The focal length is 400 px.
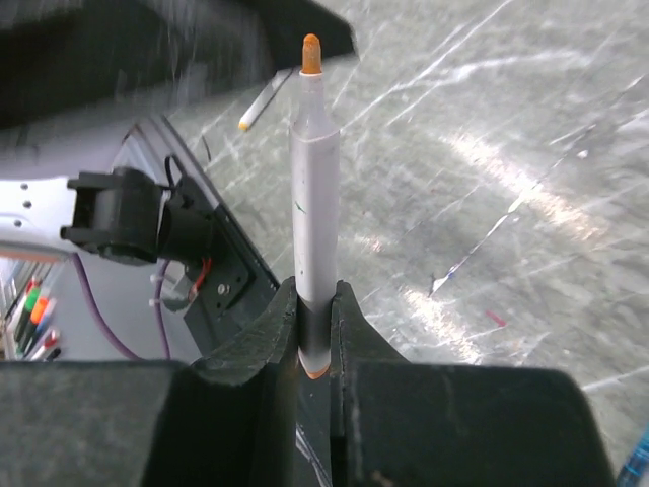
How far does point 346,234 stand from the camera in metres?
0.377

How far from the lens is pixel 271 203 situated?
441 mm

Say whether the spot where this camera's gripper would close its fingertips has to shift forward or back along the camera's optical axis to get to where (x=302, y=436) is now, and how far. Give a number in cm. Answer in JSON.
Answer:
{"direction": "back", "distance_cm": 5.3}

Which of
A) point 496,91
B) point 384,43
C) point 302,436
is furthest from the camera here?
point 384,43

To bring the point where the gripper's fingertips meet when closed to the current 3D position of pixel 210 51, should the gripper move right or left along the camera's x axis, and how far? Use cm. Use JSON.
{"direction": "left", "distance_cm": 1.9}

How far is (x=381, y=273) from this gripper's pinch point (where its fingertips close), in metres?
0.205

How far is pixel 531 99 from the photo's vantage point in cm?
30.3

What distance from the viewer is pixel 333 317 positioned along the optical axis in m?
0.110

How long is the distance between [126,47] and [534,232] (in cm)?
27.9

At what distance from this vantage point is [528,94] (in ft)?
0.999

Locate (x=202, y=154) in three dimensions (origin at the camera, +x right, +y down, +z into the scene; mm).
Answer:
(-173, -116, 532)

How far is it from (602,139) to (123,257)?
412mm

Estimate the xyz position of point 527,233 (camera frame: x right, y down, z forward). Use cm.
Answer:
(14.2, -0.5, 28.7)

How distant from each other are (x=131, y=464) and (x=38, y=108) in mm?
91

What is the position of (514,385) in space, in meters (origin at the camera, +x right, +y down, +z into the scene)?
(0.015, 0.012, 0.033)

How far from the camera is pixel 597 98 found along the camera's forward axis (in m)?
0.278

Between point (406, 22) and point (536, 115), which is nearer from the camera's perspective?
point (536, 115)

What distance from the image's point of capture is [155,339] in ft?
1.667

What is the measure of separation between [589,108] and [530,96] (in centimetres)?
4.2

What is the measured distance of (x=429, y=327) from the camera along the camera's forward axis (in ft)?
1.034

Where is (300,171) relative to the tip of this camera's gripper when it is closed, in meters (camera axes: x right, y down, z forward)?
(-0.002, -0.035, -0.051)

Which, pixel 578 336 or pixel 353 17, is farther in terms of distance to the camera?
pixel 353 17

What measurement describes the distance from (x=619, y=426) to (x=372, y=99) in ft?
1.050

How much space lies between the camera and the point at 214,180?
0.505 m

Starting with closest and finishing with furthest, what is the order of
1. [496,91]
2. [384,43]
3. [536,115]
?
[536,115]
[496,91]
[384,43]

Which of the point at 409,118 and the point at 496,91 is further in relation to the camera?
the point at 409,118

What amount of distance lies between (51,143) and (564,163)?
30.1cm
